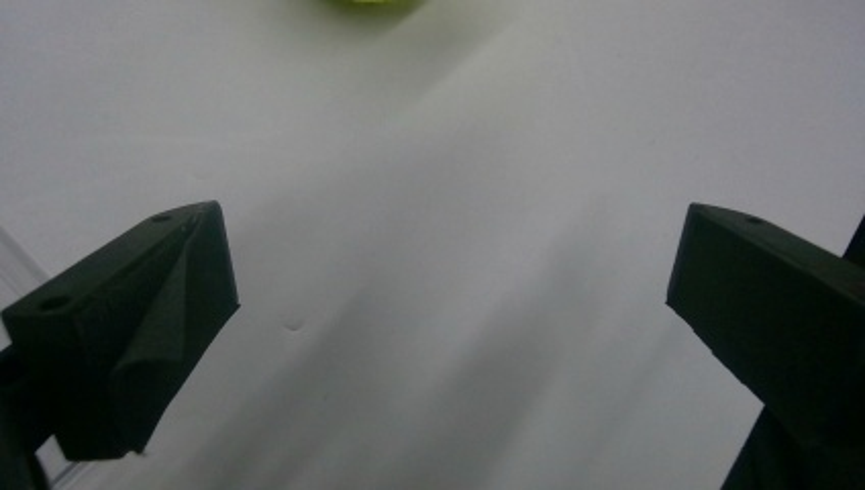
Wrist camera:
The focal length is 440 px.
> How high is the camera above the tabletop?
12.4 centimetres.
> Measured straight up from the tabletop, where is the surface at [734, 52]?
0.0 centimetres.
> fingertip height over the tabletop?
2.6 centimetres.
